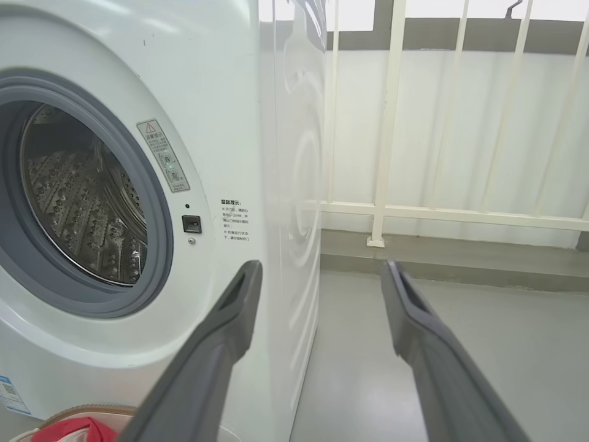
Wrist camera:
<question>Along the viewing direction, how far away is the white railing at (471, 215), in inches? No need to be exact.</question>
<answer>42 inches.</answer>
<question>Along the viewing direction, how far away is pixel (262, 135), in inches? No need to be exact.</question>
<answer>11 inches.</answer>
<question>Along the viewing direction, how far away is pixel (173, 180), in inches? No need to be exact.</question>
<answer>14 inches.</answer>
<question>Along the viewing direction, how far away is pixel (124, 59), in inches? No need to be exact.</question>
<answer>11 inches.</answer>
<question>Along the viewing direction, how far away is pixel (204, 19), in inches? No need to be exact.</question>
<answer>10 inches.</answer>
<question>Along the viewing direction, how far away is pixel (317, 116), in inches? No need to be exact.</question>
<answer>22 inches.</answer>
<question>I need to know which is nearer the camera, pixel (221, 135) or pixel (451, 353).</question>
<answer>Pixel (451, 353).</answer>
<question>What is the Euclidean distance between the white railing at (471, 215) and pixel (204, 19), in inches? No need to be exact.</question>
<answer>43 inches.</answer>
